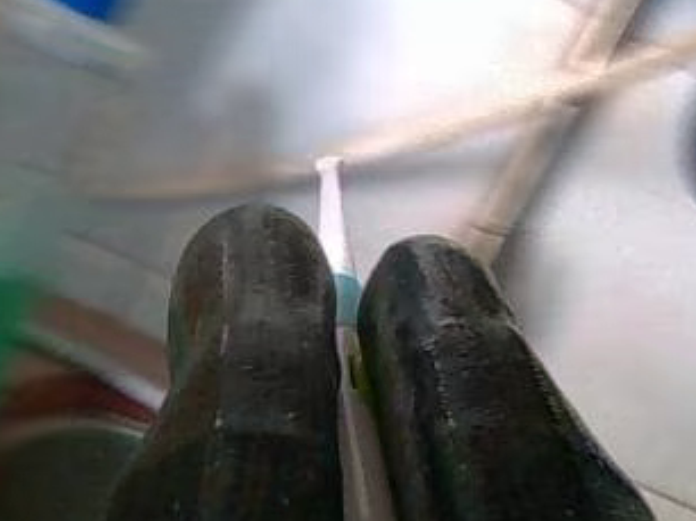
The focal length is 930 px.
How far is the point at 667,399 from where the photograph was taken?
605 millimetres

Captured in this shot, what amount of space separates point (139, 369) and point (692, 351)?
0.348 metres

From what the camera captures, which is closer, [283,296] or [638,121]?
[283,296]

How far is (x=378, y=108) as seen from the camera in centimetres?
50.4

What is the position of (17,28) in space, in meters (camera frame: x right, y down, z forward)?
(-0.105, -0.074, 0.280)

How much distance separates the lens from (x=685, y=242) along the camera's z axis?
0.568m

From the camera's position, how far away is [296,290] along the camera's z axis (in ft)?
0.272

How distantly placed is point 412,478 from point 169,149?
0.439 metres

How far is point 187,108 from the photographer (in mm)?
484

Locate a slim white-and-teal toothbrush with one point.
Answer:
(346, 283)

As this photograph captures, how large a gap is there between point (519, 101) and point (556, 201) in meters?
0.082

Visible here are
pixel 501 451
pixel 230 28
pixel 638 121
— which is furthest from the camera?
pixel 638 121

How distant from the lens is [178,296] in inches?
3.44

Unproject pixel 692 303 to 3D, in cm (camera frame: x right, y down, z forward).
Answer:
(21.3, 2.7, 58.4)

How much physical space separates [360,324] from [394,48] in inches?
16.51

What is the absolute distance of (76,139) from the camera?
0.975 feet

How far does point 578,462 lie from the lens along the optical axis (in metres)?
0.067

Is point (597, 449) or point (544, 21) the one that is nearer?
point (597, 449)
